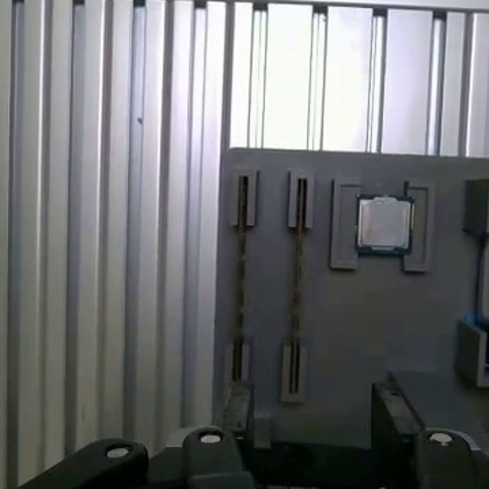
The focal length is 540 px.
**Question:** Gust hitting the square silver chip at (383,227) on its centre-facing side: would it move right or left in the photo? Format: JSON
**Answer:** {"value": "right"}

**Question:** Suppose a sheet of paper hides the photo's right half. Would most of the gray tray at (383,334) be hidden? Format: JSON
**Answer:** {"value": "yes"}

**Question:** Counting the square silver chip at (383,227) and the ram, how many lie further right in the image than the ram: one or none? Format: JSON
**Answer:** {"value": "one"}

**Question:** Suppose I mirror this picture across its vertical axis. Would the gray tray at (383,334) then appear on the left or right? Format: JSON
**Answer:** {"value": "left"}

